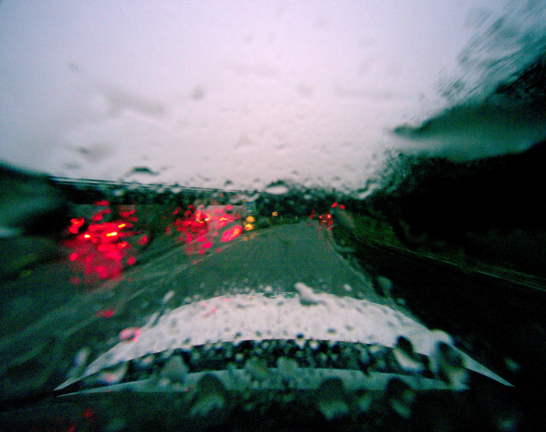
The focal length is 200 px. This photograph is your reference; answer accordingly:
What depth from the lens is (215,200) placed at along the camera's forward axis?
147ft

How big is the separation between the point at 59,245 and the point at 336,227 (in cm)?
1940

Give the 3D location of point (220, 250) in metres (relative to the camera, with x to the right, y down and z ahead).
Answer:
(-2.43, 1.53, 8.86)

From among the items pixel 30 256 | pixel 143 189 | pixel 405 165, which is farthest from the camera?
pixel 143 189

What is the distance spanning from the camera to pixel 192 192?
40.3 meters

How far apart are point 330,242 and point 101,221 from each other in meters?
13.2

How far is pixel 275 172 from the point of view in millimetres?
25913

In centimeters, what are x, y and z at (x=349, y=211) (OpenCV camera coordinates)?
(694, -27, 1947)

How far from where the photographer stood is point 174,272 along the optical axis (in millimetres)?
5661

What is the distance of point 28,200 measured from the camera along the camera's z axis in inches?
1000

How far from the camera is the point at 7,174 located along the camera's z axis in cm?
2369

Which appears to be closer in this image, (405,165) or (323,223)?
(405,165)

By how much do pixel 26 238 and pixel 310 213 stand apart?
47128mm

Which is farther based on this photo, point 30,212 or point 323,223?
point 30,212

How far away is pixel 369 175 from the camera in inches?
901

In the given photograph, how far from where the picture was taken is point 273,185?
26.1 meters

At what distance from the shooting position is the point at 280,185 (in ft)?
85.7

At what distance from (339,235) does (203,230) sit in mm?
14475

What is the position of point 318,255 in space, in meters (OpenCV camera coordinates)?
(1.58, 1.53, 7.79)

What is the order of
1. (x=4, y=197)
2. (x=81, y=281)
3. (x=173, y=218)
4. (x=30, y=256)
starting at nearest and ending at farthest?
(x=81, y=281), (x=30, y=256), (x=4, y=197), (x=173, y=218)

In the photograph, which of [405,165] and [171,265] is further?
[405,165]

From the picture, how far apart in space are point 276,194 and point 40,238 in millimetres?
20236

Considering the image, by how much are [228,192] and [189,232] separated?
2057cm
